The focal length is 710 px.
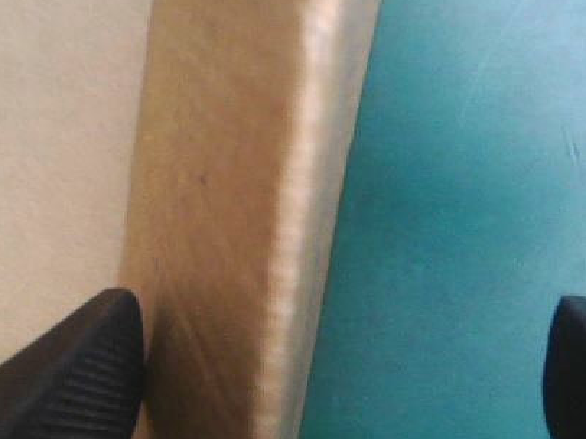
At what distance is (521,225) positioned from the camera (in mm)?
174

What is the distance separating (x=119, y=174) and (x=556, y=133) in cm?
10.8

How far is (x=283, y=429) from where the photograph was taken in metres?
0.097

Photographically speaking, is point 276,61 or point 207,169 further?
point 207,169

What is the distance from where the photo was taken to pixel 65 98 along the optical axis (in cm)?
18.0

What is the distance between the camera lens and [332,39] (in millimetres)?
84

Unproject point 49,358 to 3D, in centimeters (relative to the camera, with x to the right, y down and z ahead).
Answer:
(-3.1, 1.8, 9.7)

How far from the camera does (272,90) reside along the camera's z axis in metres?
0.090

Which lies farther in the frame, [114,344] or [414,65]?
[414,65]

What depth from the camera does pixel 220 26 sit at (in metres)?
0.109

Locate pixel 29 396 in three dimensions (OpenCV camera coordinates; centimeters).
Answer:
(-3.1, 2.0, 8.9)

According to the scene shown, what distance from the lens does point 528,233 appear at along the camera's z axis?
0.571 feet

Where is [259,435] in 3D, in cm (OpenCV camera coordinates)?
(-0.4, 2.8, 9.5)

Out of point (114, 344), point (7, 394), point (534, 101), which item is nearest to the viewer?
point (7, 394)

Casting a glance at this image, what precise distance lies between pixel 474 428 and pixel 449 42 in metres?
0.100

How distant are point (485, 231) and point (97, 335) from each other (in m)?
0.104

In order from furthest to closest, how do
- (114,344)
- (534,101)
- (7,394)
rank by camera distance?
(534,101), (114,344), (7,394)

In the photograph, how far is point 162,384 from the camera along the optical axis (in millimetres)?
127

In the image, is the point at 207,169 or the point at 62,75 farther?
the point at 62,75

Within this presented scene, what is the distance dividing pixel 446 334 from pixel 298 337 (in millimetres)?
99

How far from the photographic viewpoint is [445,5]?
0.161 meters

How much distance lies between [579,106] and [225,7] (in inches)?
3.78

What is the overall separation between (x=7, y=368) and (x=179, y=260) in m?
0.036
